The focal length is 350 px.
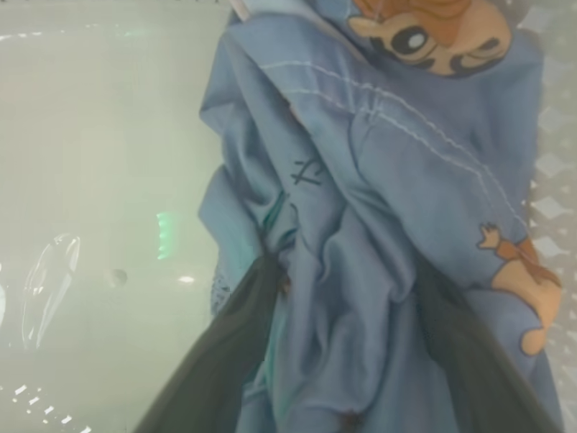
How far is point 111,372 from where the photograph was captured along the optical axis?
6.58 inches

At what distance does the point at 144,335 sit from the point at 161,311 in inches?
0.51

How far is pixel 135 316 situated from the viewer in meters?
0.163

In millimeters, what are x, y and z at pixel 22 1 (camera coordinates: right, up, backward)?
(-85, 69, -125)

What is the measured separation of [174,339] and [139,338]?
0.014 meters

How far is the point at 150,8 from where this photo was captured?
13.2cm

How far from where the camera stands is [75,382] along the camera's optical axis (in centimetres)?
16.5

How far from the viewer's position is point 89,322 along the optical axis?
0.527 ft

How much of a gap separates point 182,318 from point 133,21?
0.119m

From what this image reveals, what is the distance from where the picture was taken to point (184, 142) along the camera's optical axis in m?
0.149

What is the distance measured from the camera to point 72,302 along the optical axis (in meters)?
0.158

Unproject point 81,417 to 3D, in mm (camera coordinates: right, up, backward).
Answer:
(-91, -89, -168)

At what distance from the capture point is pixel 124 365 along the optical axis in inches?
6.59

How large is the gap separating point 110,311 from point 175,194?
57 millimetres

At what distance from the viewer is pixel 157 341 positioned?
0.549ft

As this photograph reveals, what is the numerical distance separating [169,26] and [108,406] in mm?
161

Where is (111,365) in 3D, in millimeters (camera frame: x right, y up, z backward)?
(-76, -65, -166)
